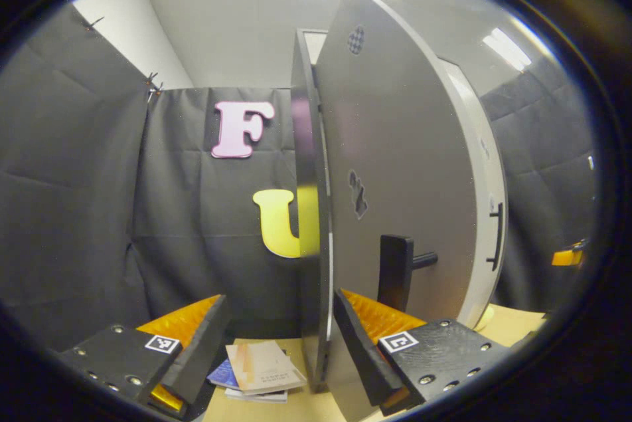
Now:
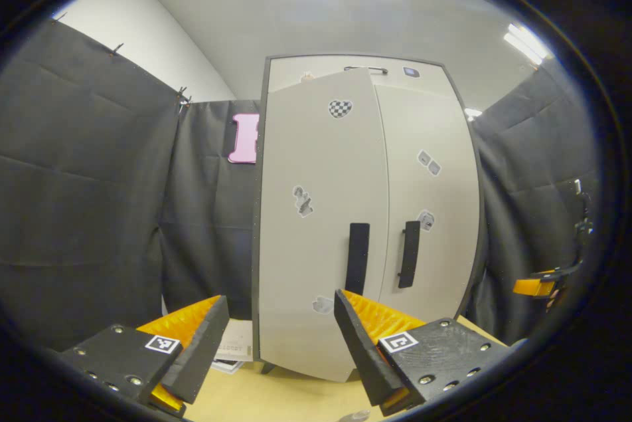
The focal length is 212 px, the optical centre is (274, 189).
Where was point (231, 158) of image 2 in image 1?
[215, 152]
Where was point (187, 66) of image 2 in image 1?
[155, 54]
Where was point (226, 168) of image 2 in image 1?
[209, 164]
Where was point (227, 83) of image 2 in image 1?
[191, 77]
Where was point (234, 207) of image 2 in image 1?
[225, 212]
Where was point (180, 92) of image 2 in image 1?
[150, 78]
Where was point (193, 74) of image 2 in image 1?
[160, 62]
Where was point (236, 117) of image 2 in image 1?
[219, 105]
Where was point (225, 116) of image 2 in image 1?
[205, 105]
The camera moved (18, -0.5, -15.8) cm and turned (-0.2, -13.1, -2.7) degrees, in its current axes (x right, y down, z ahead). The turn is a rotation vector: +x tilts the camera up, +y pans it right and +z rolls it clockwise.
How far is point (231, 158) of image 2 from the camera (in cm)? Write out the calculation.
Match in image 1: (215, 152)
Lens distortion: too large to triangulate
Estimated depth: about 105.7 cm
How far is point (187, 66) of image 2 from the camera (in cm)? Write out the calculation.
Match in image 1: (155, 54)
Lens distortion: too large to triangulate
Estimated depth: about 146.8 cm
